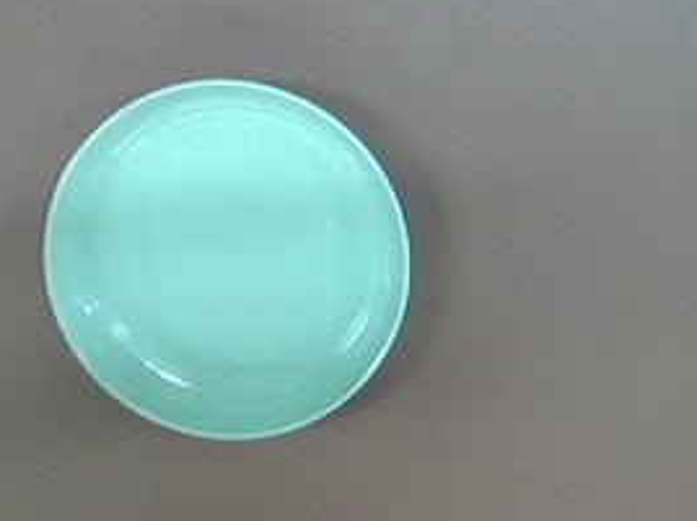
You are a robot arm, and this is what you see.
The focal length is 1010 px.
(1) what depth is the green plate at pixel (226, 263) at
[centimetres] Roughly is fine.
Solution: Looks like 57 cm.
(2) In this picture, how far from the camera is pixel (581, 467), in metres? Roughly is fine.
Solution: Looks like 0.58 m.
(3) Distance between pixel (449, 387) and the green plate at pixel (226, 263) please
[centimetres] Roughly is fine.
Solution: Looks like 15 cm.
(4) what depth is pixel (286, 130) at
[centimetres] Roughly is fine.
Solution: It's about 55 cm away.
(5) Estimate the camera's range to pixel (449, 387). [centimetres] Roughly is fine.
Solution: Somewhere near 58 cm.
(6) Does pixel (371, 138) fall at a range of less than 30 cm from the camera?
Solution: no
